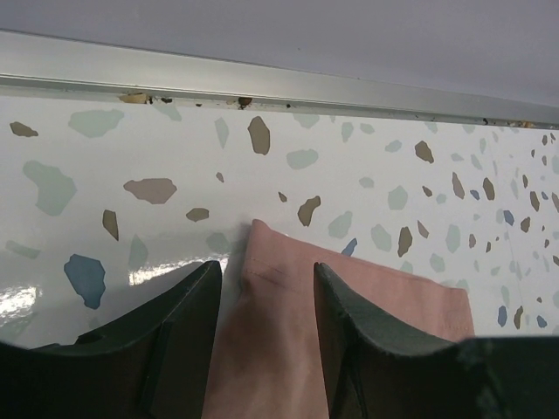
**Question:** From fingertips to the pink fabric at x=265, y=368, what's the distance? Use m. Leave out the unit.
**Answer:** 0.05

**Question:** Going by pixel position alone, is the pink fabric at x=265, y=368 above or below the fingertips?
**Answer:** below

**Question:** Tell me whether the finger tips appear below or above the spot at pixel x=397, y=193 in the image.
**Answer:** below

